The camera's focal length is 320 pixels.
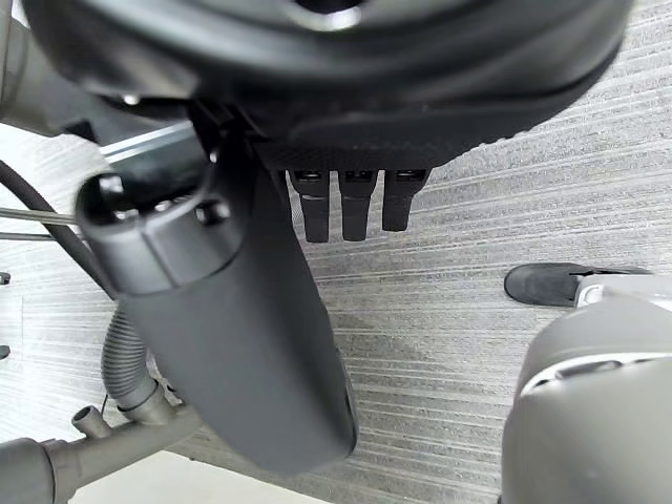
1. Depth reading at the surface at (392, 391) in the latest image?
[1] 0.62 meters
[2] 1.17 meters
[1] 0.62 meters
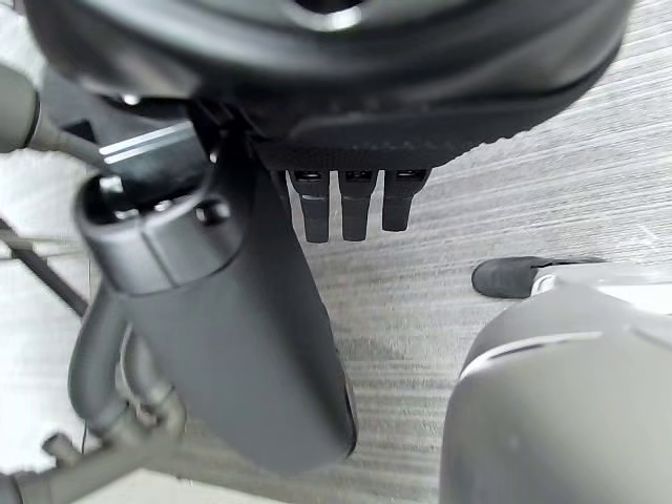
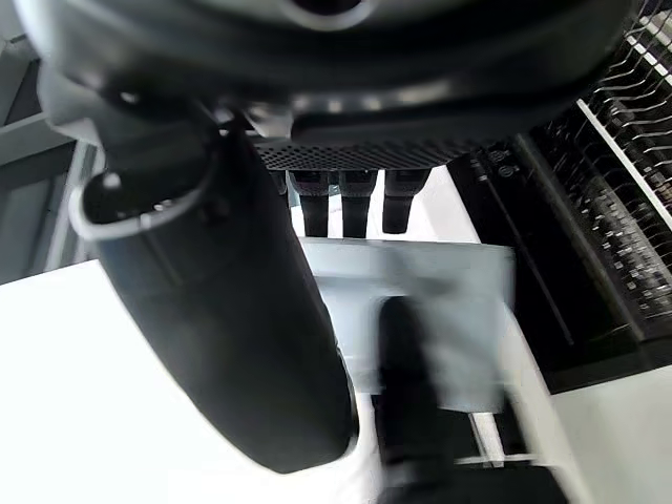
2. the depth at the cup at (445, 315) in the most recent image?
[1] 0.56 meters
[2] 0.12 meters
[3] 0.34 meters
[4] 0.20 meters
[2] 0.12 meters
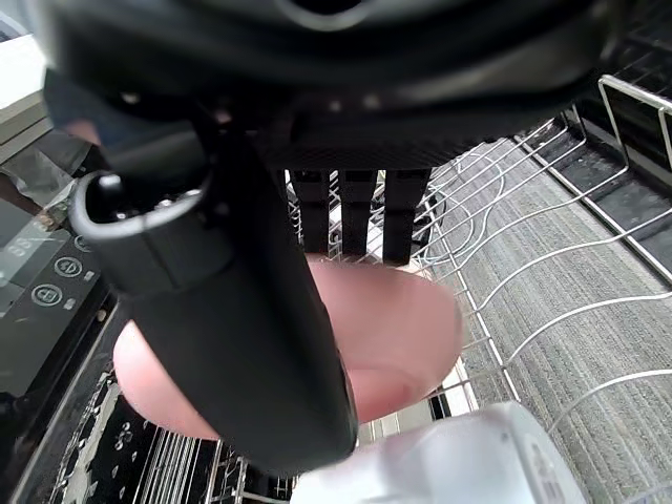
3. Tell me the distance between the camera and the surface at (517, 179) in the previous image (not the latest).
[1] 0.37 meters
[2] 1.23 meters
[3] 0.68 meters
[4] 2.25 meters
[1] 0.37 meters
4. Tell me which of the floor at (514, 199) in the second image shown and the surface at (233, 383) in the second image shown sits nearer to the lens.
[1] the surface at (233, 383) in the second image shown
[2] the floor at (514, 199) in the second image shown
[1] the surface at (233, 383) in the second image shown
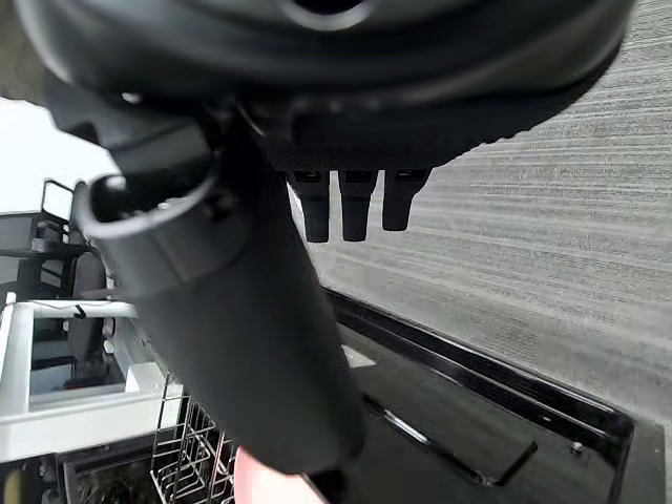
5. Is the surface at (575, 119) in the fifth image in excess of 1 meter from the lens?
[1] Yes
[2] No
[2] No
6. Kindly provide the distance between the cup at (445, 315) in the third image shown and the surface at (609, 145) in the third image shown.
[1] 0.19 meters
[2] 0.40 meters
[2] 0.40 meters
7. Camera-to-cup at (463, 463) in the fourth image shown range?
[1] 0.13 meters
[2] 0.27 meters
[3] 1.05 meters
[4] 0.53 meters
[1] 0.13 meters
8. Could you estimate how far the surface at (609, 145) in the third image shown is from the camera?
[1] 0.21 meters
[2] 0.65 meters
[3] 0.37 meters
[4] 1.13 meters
[3] 0.37 meters
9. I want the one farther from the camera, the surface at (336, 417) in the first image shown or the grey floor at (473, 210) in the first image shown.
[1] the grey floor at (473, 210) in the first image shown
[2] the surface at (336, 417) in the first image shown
[1] the grey floor at (473, 210) in the first image shown
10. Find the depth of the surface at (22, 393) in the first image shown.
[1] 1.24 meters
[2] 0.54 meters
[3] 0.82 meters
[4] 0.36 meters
[1] 1.24 meters
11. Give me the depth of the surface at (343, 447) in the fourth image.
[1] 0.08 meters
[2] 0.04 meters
[1] 0.08 meters
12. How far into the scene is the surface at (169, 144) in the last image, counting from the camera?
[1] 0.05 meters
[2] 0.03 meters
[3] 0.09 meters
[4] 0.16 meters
[1] 0.05 meters
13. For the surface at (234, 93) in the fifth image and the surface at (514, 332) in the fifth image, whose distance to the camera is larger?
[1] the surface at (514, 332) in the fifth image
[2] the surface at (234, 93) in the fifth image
[1] the surface at (514, 332) in the fifth image
